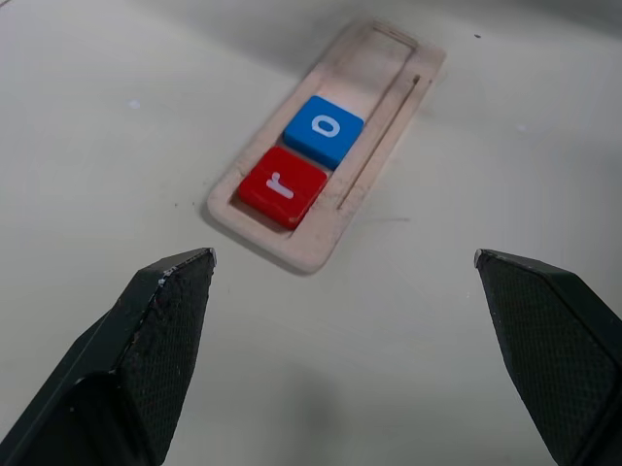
Of the two objects, the blue block near x=323, y=131 and the wooden tray near x=376, y=72, the one with the shorter real length is the blue block.
Looking at the image, the red block near x=284, y=183 is positioned relative to the wooden tray near x=376, y=72 in this vertical direction: down.
Seen from the camera, the offset of the wooden tray near x=376, y=72 from the blue block near x=323, y=131 is 31 millimeters right, 41 millimeters up and 27 millimeters forward.
